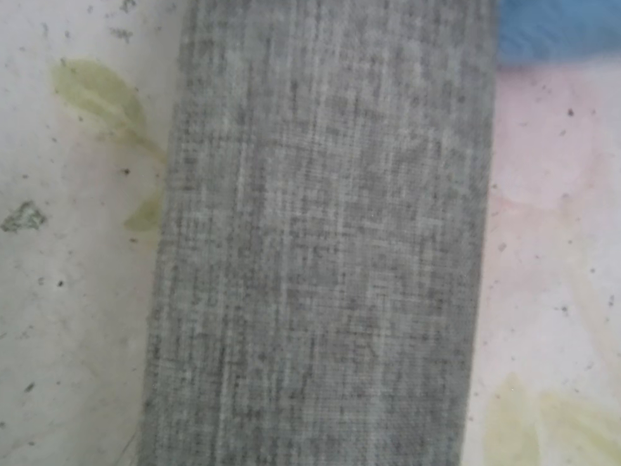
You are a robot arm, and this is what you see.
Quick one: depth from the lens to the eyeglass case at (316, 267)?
It's roughly 6.8 cm from the lens.
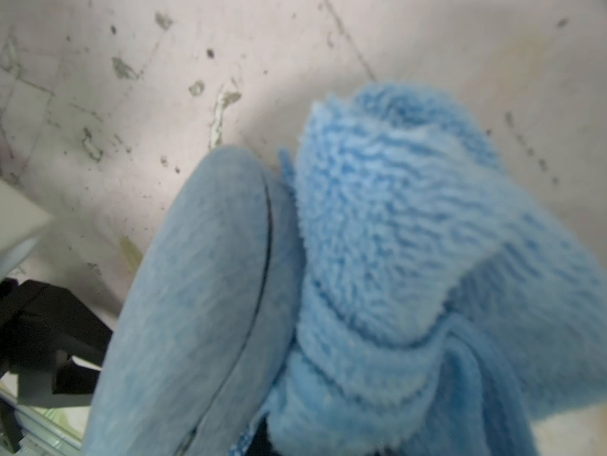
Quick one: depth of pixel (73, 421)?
It's roughly 22.5 cm from the lens.
